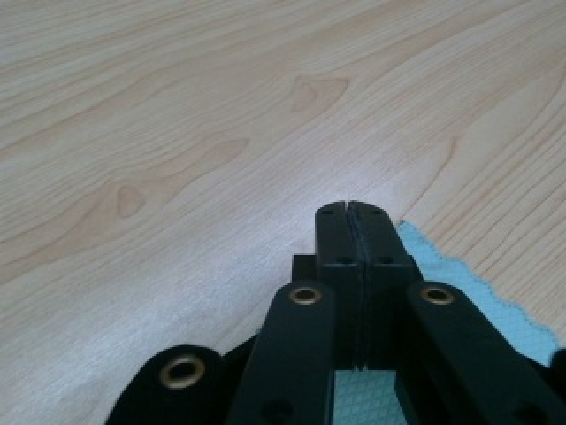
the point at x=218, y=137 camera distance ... 18.2 centimeters
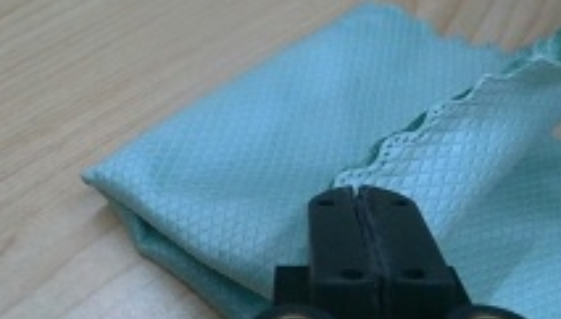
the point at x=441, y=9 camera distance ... 24.0 centimeters
